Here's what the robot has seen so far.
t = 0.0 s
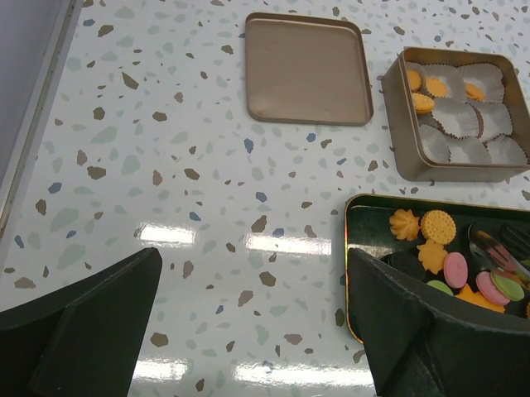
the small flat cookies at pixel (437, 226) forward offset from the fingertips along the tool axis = 17.6 cm
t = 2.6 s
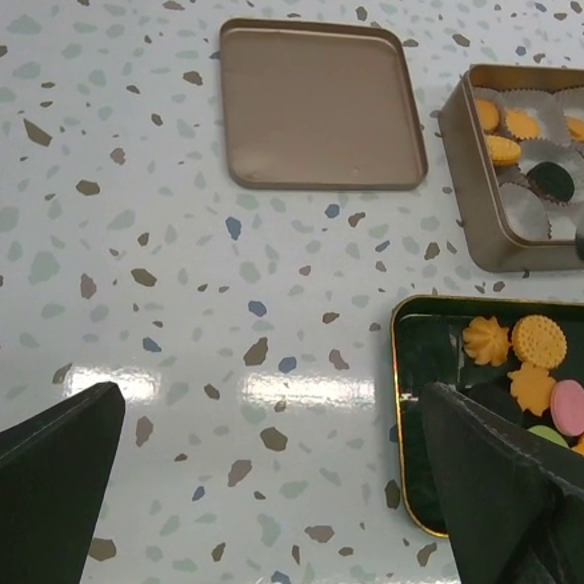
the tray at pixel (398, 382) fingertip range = 26.1 cm
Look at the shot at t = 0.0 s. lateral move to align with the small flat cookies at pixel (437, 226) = Right 23.1 cm
